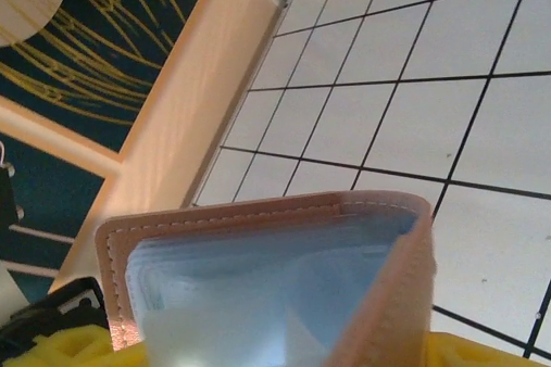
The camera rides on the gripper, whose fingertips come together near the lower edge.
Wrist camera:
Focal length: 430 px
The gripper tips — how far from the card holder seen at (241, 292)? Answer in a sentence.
The Euclidean distance from the gripper fingertips to the card holder seen at (241, 292) is 23 mm.
